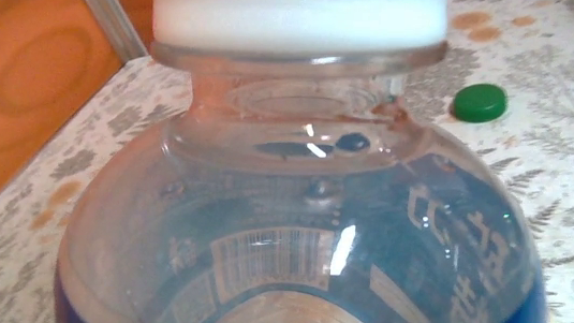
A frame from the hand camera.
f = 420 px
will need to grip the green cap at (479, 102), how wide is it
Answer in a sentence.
The true width of the green cap at (479, 102) is 4.0 cm.
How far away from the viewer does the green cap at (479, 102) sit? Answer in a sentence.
The image puts the green cap at (479, 102) at a depth of 32.8 cm.
